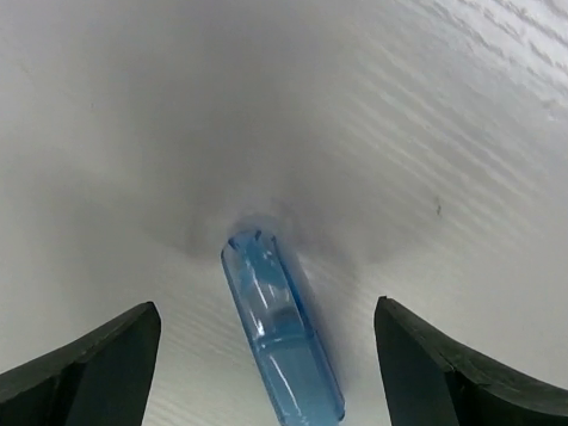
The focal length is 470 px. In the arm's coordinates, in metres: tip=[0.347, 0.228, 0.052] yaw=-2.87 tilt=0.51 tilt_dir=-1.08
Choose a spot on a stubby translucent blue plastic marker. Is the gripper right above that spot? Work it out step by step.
Stubby translucent blue plastic marker: at (265, 277)
Spot straight below the gripper: (272, 289)
Error right in the image ~ -0.002 m
Error up in the image ~ 0.004 m
Image right, in the arm's axes = (cos(yaw), sin(yaw)) = (cos(-2.87), sin(-2.87)) = (-0.963, -0.268)
Image up, in the arm's axes = (-sin(yaw), cos(yaw)) = (0.268, -0.963)
Move = error right * image right + error up * image up = -0.002 * (-0.963, -0.268) + 0.004 * (0.268, -0.963) = (0.003, -0.003) m
New position = tip + move = (0.347, 0.228) + (0.003, -0.003) = (0.350, 0.225) m
Length of the move = sqrt(0.003**2 + (-0.003)**2) = 0.004 m
Lined up (within 0.02 m)? 0.004 < 0.02, so yes
